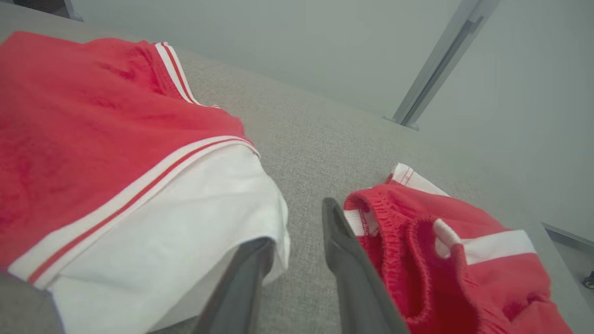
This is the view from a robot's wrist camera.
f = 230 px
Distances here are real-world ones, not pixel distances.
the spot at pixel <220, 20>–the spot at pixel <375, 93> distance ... 40.9 cm
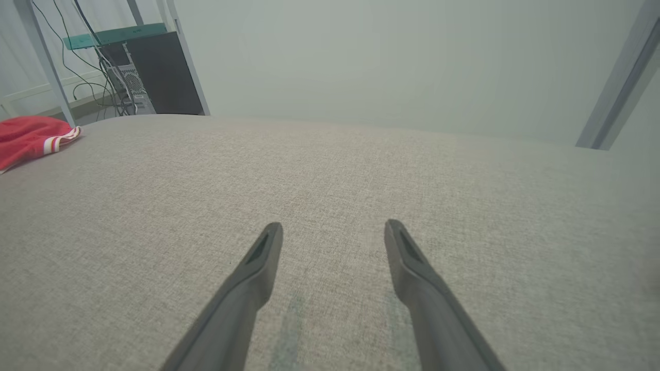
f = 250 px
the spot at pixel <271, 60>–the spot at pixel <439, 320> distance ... 65.2 cm
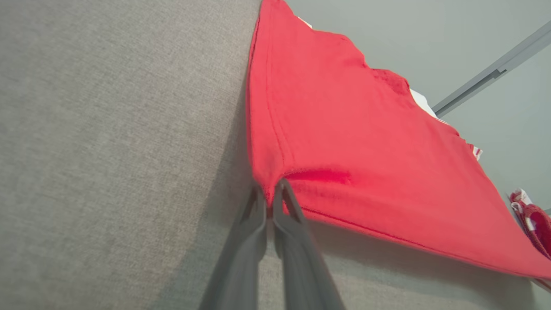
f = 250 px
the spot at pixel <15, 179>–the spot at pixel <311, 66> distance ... 22.6 cm
